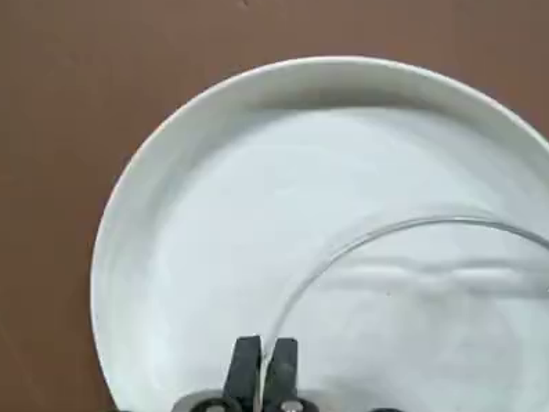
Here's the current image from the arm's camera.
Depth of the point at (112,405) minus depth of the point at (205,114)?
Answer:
5.2 centimeters
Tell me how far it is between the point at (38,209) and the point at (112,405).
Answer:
9.0 centimeters
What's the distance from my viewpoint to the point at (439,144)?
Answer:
17.6 centimeters
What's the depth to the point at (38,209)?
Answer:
22.9 centimeters
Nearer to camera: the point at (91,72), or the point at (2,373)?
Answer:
the point at (91,72)
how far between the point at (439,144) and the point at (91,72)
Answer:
13.4 centimeters
